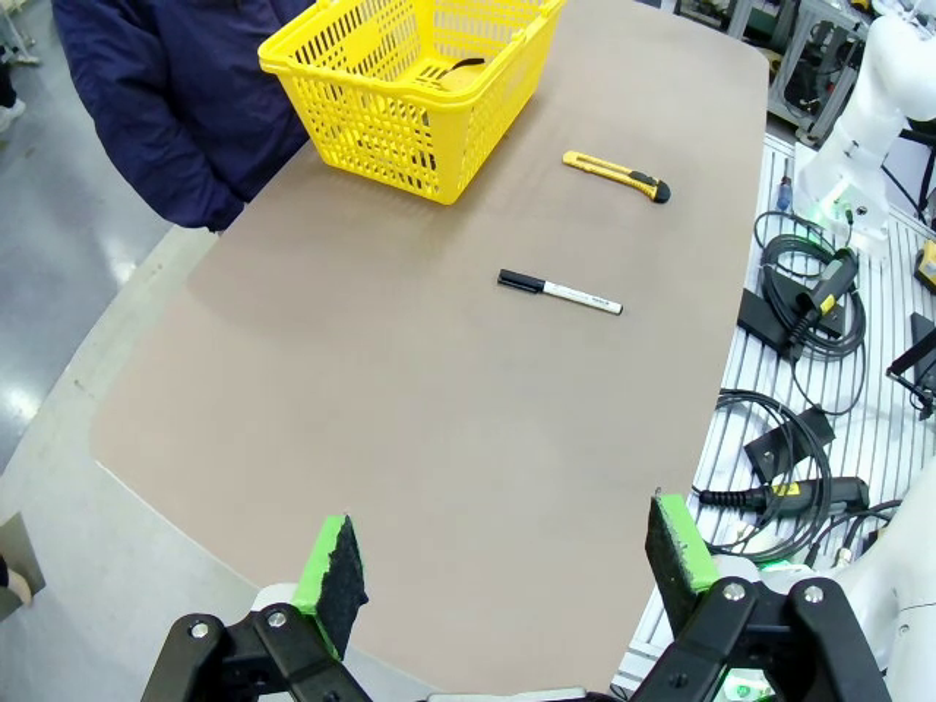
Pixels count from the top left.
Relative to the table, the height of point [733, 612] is 38.0 cm.
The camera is 47.5 cm above the table.
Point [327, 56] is 13.0 cm above the table.
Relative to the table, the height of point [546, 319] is 0.0 cm.
